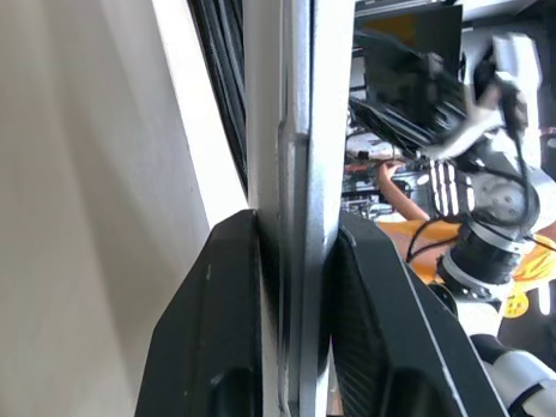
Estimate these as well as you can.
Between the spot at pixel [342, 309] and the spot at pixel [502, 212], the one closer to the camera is the spot at pixel [342, 309].
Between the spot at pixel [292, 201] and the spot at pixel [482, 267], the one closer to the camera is the spot at pixel [292, 201].
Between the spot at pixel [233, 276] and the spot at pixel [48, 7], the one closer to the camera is the spot at pixel [233, 276].
